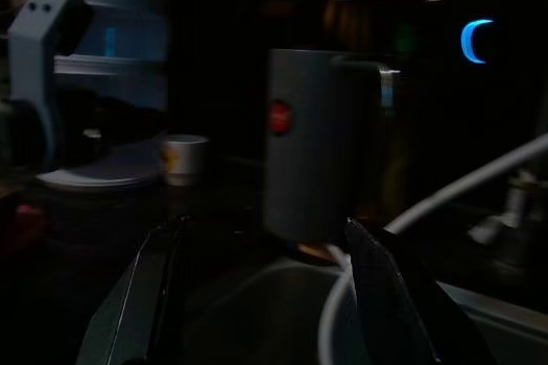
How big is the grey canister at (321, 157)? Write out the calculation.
Physical span ≈ 23.6 cm
Opposite edges: (318, 242), (325, 51)
Span in the image = √((325 − 318)² + (242 − 51)²) = 191 px
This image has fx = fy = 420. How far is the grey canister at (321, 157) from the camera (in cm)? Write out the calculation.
Depth = focal length × physical span ÷ span in the image = 420 × 23.6 ÷ 191 = 51.9 cm
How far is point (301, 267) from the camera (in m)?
0.538
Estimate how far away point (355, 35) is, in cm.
58.1
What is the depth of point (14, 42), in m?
0.281
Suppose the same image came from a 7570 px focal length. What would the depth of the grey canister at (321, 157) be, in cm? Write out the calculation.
Depth = focal length × physical span ÷ span in the image = 7570 × 23.6 ÷ 191 = 935.4 cm
